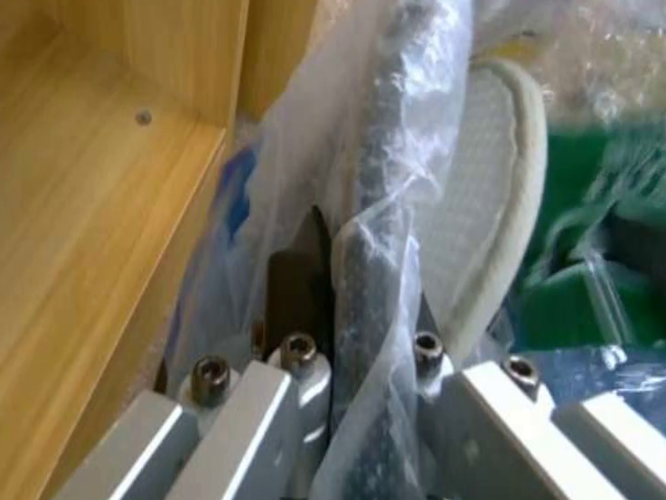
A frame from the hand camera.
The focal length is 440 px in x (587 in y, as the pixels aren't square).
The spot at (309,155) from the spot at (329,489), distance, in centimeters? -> My estimate is 8.1 cm.
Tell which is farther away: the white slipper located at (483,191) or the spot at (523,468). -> That would be the white slipper located at (483,191).
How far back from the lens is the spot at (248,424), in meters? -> I'd estimate 0.077 m.
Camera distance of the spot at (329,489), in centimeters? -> It's about 9.2 cm away.
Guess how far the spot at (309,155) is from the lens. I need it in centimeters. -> The camera is 14.6 cm from the spot at (309,155).
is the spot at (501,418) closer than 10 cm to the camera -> yes
